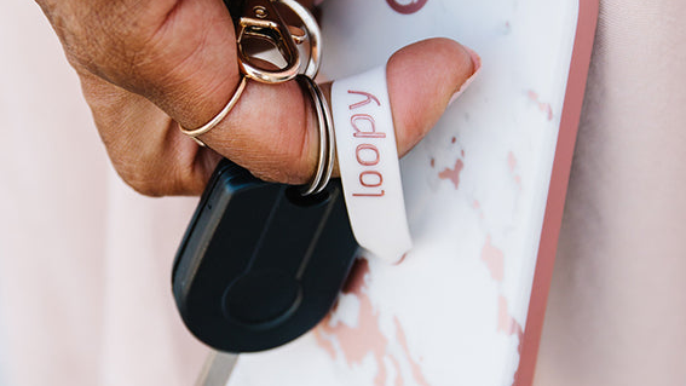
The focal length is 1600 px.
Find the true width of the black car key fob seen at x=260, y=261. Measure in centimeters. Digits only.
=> 3.4
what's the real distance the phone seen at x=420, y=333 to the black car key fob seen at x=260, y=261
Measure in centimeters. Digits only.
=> 3.6
